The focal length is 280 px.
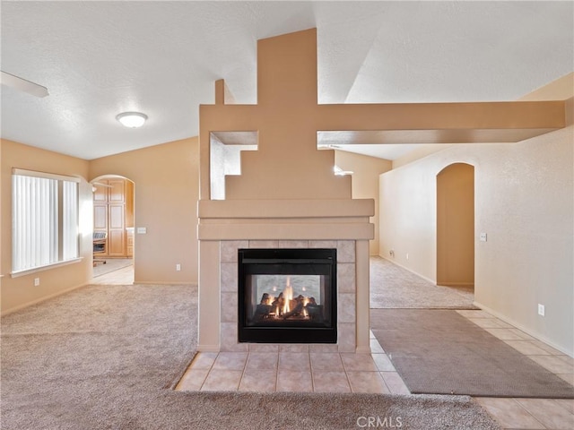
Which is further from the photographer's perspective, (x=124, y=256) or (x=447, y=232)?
(x=124, y=256)

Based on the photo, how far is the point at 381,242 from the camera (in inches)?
332

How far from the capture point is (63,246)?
4.82m

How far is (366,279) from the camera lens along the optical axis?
2703mm

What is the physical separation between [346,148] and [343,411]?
7627 mm

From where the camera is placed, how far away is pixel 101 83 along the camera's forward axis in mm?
2846

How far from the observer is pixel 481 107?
8.73 feet

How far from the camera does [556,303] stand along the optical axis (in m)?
2.85

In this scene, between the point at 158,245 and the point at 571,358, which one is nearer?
the point at 571,358

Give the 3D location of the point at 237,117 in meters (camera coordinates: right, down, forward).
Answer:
(-0.49, -0.96, 2.73)

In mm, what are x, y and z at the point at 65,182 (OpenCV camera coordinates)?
(-3862, -572, 4859)

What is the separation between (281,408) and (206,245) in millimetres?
1527

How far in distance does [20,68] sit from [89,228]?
146 inches

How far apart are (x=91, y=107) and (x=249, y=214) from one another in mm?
2414

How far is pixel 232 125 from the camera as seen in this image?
2.73m

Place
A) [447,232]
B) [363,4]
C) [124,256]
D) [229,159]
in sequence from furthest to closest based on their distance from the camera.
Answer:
[124,256], [447,232], [229,159], [363,4]

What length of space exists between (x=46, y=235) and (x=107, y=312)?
6.12 ft

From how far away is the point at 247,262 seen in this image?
2736 millimetres

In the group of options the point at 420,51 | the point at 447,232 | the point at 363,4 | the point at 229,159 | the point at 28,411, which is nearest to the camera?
the point at 28,411

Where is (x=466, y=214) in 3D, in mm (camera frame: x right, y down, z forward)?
(3391, -8, 5246)

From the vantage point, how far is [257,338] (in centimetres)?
271

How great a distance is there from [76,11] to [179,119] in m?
2.26

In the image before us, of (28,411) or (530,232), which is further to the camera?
(530,232)
